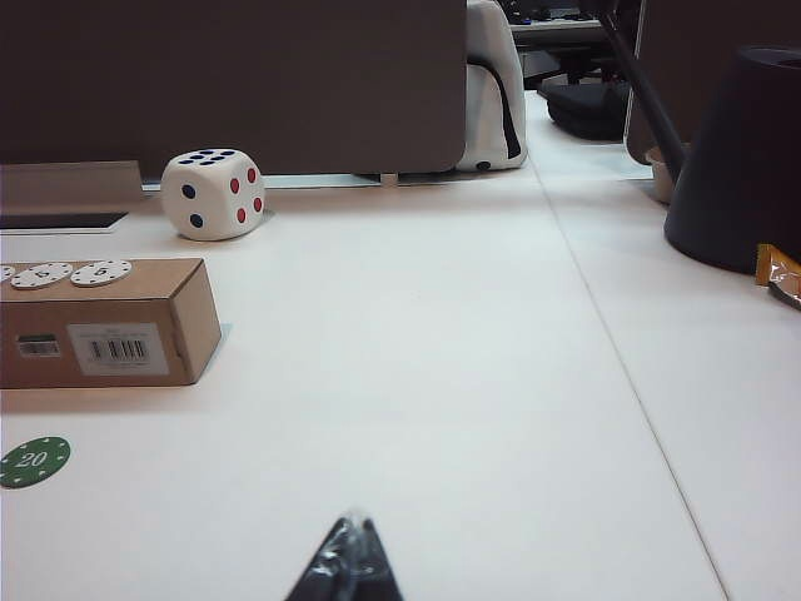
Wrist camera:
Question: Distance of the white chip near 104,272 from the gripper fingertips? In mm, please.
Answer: roughly 363 millimetres

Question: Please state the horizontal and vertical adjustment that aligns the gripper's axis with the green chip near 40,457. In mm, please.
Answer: 209 millimetres left / 172 millimetres down

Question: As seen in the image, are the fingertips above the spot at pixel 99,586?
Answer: yes

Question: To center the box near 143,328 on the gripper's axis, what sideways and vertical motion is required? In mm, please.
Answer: 168 millimetres left / 129 millimetres down

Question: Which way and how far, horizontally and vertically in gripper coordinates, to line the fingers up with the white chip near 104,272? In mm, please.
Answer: 206 millimetres left / 109 millimetres down

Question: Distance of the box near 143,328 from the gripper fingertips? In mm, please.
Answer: roughly 320 millimetres

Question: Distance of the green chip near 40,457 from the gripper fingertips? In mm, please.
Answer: roughly 319 millimetres

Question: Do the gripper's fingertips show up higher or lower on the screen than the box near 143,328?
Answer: lower

